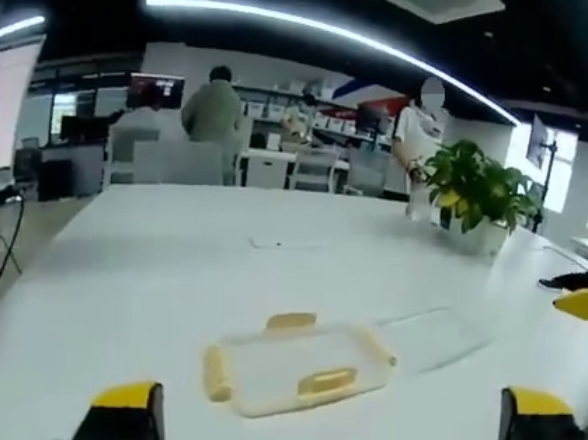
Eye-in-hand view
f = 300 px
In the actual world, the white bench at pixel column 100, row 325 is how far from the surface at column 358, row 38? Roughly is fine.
Close to 476 cm.
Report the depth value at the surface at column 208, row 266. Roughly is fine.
47 cm from the camera.
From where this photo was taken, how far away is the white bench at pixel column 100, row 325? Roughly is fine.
That's 28 cm.
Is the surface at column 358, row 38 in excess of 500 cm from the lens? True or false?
False
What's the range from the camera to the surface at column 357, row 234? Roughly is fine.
The depth is 76 cm.
